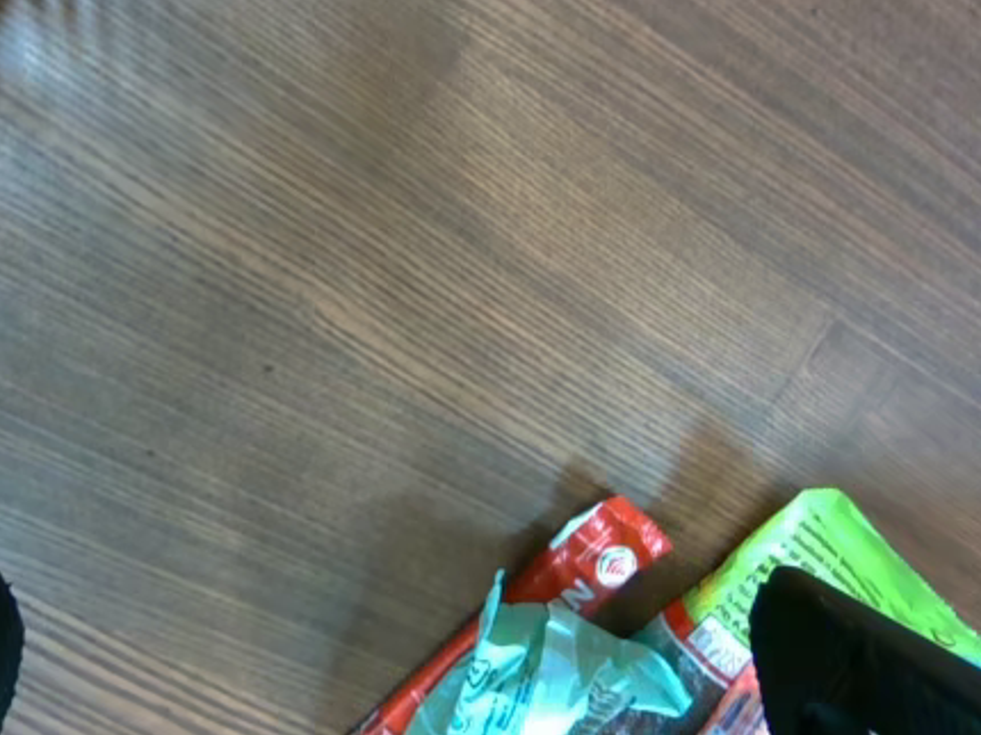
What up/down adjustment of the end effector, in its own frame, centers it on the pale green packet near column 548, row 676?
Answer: down by 10.9 cm
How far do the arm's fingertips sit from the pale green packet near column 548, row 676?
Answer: 14.3 cm
